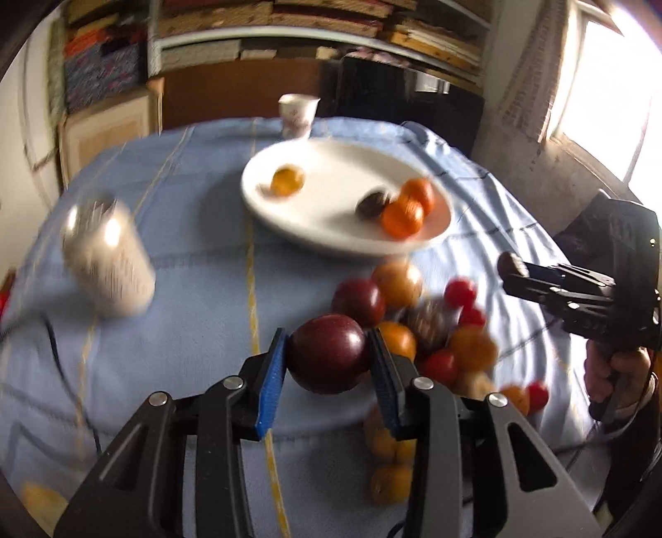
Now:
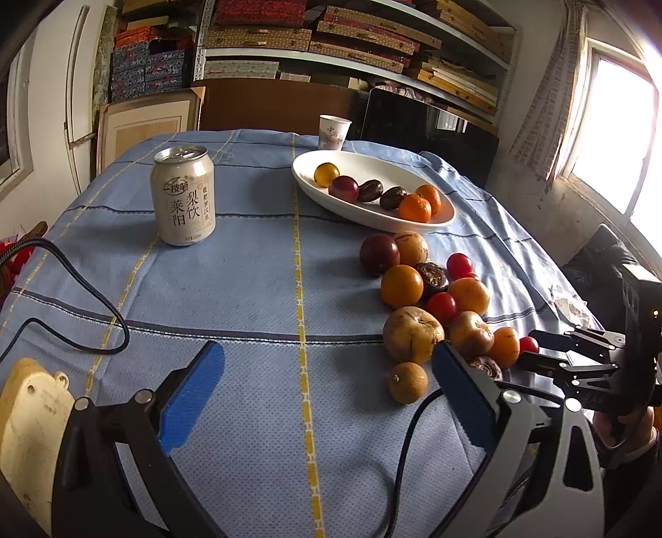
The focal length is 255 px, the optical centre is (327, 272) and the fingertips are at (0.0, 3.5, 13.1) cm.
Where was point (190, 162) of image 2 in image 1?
[98, 228]
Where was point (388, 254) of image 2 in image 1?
[368, 311]
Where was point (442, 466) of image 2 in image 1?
out of view
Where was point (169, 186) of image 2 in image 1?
[81, 266]
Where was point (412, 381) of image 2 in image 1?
[395, 491]
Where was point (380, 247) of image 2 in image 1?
[357, 302]
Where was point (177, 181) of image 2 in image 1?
[87, 259]
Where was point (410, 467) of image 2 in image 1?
out of view
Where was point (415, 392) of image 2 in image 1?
[397, 499]
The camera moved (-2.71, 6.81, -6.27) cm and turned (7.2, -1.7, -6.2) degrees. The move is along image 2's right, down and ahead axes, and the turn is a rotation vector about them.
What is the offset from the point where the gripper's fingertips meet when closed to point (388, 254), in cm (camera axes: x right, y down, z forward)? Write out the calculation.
In image 1: (368, 311)
Lens distortion: small
Corrected for the turn = (368, 311) rotated by (-7.2, 1.7, 6.2) degrees = (371, 350)
Shift in y = 350 - 254 = 96 px
Pixels from centre = 350 - 272 = 78 px
Depth = (focal length · move down - pixels from centre · move ahead) / shift = (255 · 6.81 - 78 · (-6.27)) / 96 = (1736.55 - (-489.06)) / 96 = 2225.61 / 96 = 23.2 cm
Right of the camera ≈ 5.7 cm
Down from the camera ≈ -1.7 cm
Offset = (right, down, depth) - fingertips = (5.7, -1.7, 23.2) - (0.0, 3.5, 13.1) = (5.7, -5.2, 10.1) cm
If I closed now, would that point be between the fingertips? no
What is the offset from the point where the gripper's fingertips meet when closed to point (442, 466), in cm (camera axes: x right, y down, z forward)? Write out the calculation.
In image 1: out of view, so can't triangulate
Depth ≈ 11.3 cm
Right of the camera ≈ 7.3 cm
Down from the camera ≈ 12.2 cm
Offset = (right, down, depth) - fingertips = (7.3, 12.2, 11.3) - (0.0, 3.5, 13.1) = (7.3, 8.7, -1.8) cm
If I closed now, would that point be between the fingertips? no
